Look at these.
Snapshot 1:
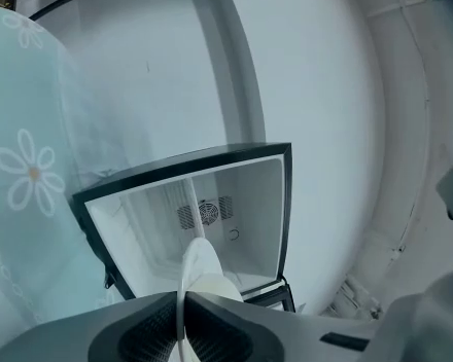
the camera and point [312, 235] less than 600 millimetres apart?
No.

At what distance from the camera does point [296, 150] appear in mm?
910

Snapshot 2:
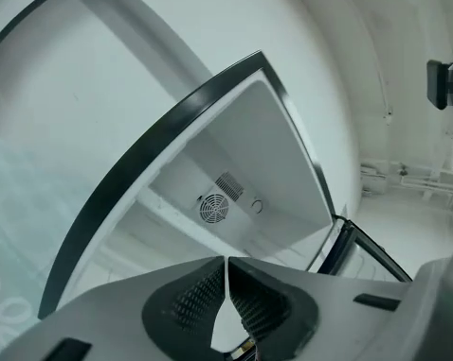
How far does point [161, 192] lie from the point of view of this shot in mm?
305

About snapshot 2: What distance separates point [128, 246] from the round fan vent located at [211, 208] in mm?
222

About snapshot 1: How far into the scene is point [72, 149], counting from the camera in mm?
258

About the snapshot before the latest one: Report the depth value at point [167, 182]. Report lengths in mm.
262

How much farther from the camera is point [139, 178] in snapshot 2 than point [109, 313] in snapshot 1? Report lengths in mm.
65

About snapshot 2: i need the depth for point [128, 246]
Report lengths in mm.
279

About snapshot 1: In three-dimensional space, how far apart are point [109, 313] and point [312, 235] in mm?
1391

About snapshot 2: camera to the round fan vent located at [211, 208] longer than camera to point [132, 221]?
Yes.

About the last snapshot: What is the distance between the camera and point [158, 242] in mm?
315

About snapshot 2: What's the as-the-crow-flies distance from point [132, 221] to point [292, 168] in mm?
351

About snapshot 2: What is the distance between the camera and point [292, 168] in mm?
243

